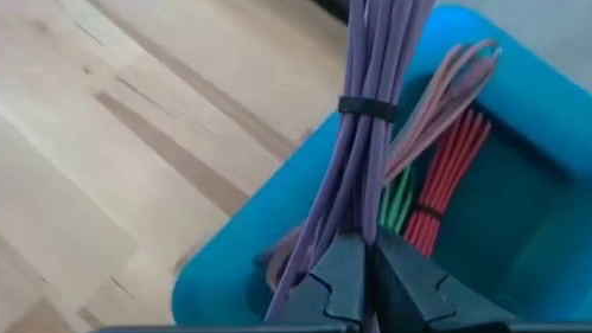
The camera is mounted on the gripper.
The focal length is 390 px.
[INFO] dist the surface at x=57, y=96 to the bin at x=541, y=215: 302 millimeters
[INFO] the surface at x=370, y=320 vs the bin at x=541, y=215 nearer: The surface at x=370, y=320
[INFO] measured distance the surface at x=306, y=75 to the surface at x=479, y=184: 126 millimeters
[INFO] sensor-to-surface at x=57, y=96 distance: 258 millimeters
[INFO] 3D dist the surface at x=159, y=91 to the surface at x=278, y=120: 78 millimeters
[INFO] the surface at x=159, y=91 depth (from camera): 253 millimeters
[INFO] estimated depth of the surface at x=479, y=184: 211 millimeters
[INFO] distance camera to the surface at x=306, y=75: 249 millimeters
